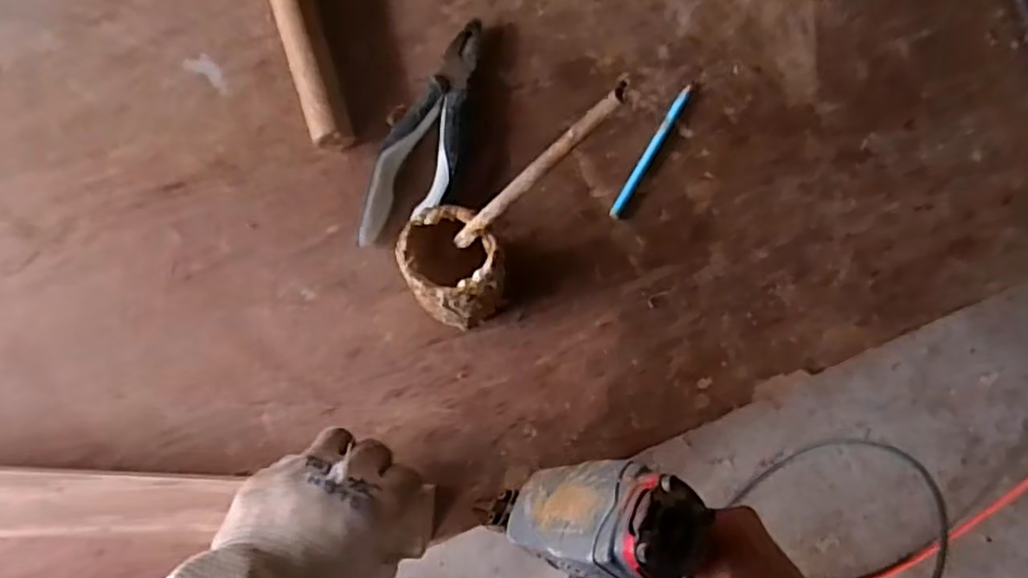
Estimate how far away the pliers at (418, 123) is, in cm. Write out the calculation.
Opposite edges: (478, 19), (361, 246)
Real size parallel to the image plane ≈ 19.7 cm
Size in pixels = √((478 - 361)² + (246 - 19)²) = 255 px
Focal length ≈ 680 px
Distance = focal length × real size / size in pixels = 680 × 19.7 / 255 = 52.5 cm
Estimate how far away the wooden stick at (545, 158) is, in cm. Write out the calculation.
Opposite edges: (456, 246), (629, 84)
Real size parallel to the image plane ≈ 13.0 cm
Size in pixels = √((629 - 456)² + (246 - 84)²) = 237 px
Distance = focal length × real size / size in pixels = 680 × 13.0 / 237 = 37.3 cm
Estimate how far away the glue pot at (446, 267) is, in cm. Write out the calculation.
Opposite edges: (450, 204), (450, 327)
Real size parallel to the image plane ≈ 8.8 cm
Size in pixels = 327 - 204 = 123 px
Distance = focal length × real size / size in pixels = 680 × 8.8 / 123 = 48.7 cm
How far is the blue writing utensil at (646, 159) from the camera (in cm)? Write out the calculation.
Opposite edges: (691, 83), (612, 218)
Real size parallel to the image plane ≈ 12.8 cm
Size in pixels = √((691 - 612)² + (218 - 83)²) = 156 px
Distance = focal length × real size / size in pixels = 680 × 12.8 / 156 = 55.8 cm
